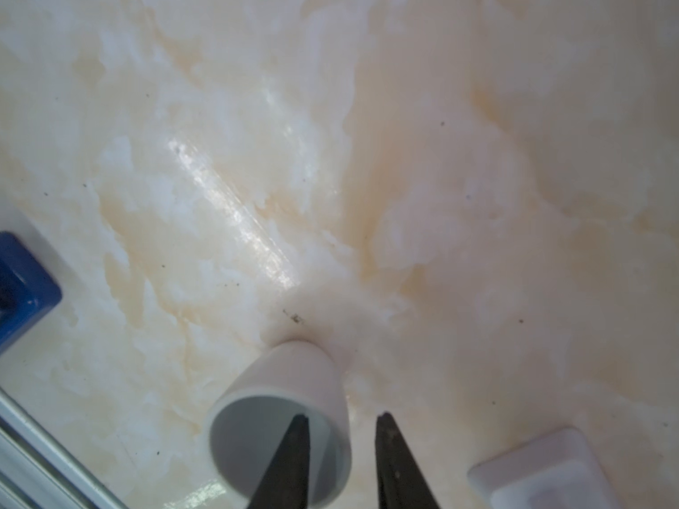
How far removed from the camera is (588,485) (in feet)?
0.360

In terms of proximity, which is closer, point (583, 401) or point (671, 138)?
point (671, 138)

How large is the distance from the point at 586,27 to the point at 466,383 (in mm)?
114

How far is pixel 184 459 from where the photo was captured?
142mm

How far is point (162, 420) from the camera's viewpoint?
137 mm

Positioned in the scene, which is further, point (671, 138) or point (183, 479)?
point (183, 479)

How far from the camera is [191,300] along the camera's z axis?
0.120m

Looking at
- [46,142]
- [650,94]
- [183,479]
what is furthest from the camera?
[183,479]

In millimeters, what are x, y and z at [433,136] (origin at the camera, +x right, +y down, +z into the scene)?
(30, -35, 96)

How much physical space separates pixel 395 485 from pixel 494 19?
0.385 ft

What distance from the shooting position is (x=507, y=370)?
11.5 centimetres

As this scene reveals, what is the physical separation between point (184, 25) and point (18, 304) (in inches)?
4.56

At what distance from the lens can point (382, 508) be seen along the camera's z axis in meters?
0.082

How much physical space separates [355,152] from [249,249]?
5.0 cm

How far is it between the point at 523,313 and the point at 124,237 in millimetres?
152

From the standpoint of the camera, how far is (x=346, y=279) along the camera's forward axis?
0.111 m

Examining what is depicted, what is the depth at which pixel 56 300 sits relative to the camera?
12.3 cm

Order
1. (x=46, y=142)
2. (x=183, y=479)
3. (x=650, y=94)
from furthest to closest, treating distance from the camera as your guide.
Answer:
(x=183, y=479) → (x=46, y=142) → (x=650, y=94)

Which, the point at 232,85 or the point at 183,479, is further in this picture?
the point at 183,479

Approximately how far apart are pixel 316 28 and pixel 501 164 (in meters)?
0.069

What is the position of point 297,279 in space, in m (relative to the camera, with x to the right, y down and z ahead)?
(-0.016, 0.009, 0.113)

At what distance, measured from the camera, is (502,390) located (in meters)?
0.117

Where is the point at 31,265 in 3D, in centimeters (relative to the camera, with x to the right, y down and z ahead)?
(-12.2, 0.4, 11.9)
